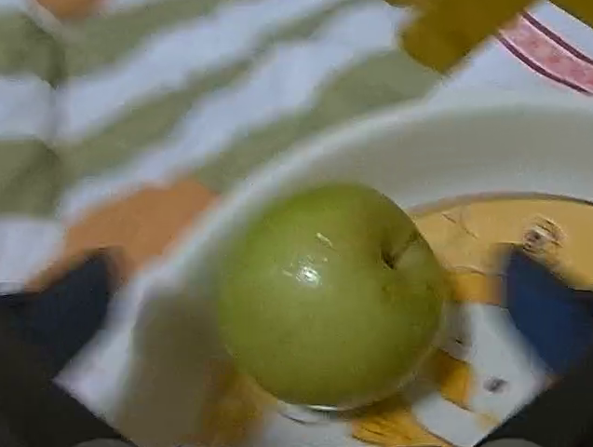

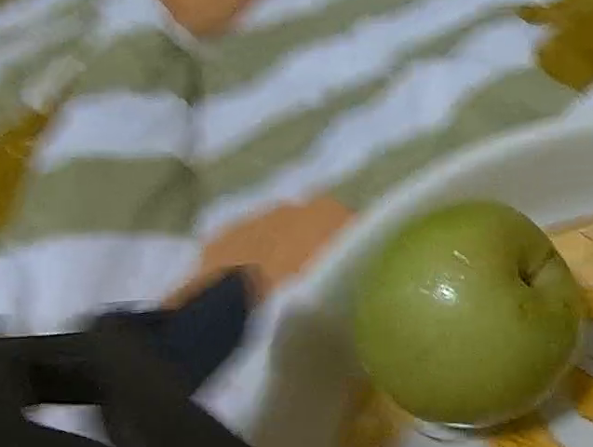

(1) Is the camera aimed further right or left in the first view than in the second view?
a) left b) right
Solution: b
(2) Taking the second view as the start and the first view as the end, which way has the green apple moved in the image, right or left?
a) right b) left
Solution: b
